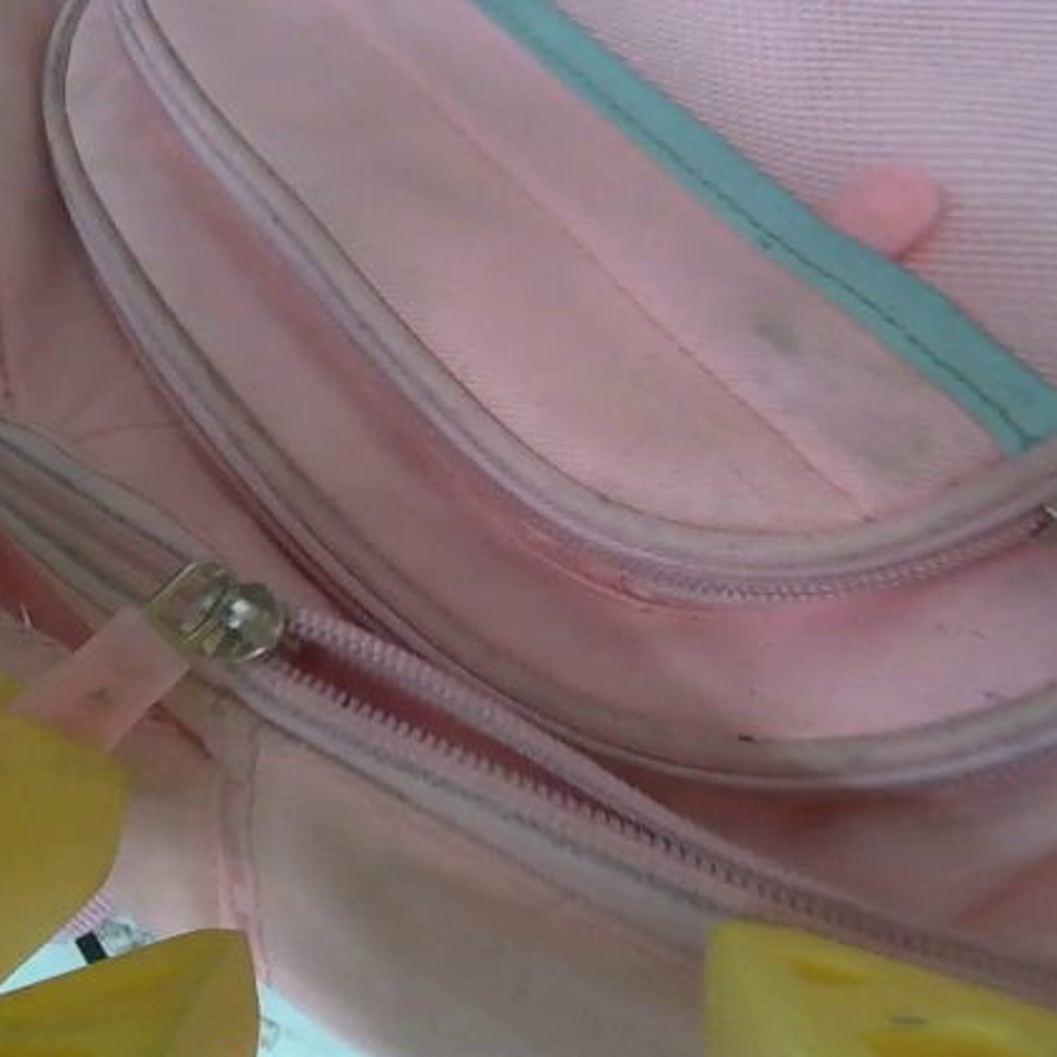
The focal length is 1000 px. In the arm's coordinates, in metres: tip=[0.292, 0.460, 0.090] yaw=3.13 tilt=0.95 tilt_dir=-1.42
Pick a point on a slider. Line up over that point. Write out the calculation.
Slider: pixel (219, 611)
Where the gripper would land: (526, 1005)
Offset right in the image ≈ -0.029 m
Offset up in the image ≈ 0.042 m
Image right, in the arm's axes = (cos(yaw), sin(yaw)) = (cos(3.13), sin(3.13)) = (-1.000, 0.012)
Image up, in the arm's axes = (-sin(yaw), cos(yaw)) = (-0.012, -1.000)
Move = offset right × image right + offset up × image up = -0.029 × (-1.000, 0.012) + 0.042 × (-0.012, -1.000) = (0.028, -0.042) m
Target = tip + move = (0.292, 0.460) + (0.028, -0.042) = (0.320, 0.418) m
Distance to move = √(0.028² + (-0.042)²) = 0.050 m
Lined up to begin with (within 0.02 m)? 0.050 ≥ 0.02, so no
